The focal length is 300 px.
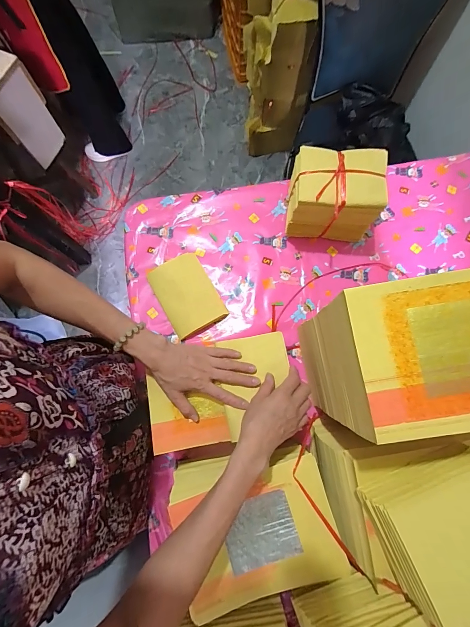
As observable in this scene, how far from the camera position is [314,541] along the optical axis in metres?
0.43

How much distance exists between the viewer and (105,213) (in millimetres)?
1495

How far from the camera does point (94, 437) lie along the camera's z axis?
1.059ft

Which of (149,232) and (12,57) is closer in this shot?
(149,232)

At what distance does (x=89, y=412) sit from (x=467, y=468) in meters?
0.44

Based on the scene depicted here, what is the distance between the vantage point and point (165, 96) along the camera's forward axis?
162.2 centimetres

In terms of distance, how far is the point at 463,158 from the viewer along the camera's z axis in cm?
70.0

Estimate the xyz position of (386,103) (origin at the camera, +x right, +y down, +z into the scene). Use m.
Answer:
(0.491, -0.681, 0.994)

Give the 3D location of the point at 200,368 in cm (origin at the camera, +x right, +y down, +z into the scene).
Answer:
(-5.5, 8.7, 47.6)

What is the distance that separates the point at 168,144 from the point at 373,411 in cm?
165.0

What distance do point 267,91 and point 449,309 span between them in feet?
4.24

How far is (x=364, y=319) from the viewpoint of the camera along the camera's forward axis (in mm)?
320

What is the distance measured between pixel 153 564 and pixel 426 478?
13.15 inches

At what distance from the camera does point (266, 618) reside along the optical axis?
41.4 centimetres

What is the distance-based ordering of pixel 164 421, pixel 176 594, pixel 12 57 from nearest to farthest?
pixel 176 594
pixel 164 421
pixel 12 57

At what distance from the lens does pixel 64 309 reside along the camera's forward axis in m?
0.40

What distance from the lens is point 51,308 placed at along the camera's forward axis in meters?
0.39

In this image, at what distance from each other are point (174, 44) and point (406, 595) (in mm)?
2291

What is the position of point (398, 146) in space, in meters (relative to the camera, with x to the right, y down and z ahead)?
(0.530, -0.543, 0.991)

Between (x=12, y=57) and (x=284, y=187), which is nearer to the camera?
(x=284, y=187)

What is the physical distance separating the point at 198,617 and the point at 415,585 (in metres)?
0.29

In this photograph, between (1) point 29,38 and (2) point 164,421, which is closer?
(2) point 164,421

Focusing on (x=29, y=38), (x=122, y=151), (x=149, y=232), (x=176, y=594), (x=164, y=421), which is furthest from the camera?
(x=122, y=151)
